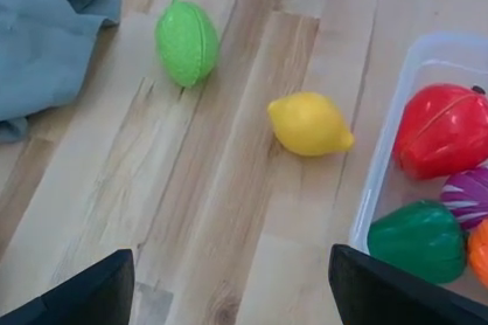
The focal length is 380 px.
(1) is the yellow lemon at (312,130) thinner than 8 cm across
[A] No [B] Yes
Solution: B
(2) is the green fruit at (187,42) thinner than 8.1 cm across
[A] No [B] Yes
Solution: B
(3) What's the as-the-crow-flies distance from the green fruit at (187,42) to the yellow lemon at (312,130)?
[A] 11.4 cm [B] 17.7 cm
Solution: A
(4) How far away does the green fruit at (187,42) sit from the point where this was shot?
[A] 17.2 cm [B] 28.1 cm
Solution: B
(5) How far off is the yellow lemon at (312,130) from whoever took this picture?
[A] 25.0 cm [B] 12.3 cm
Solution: A
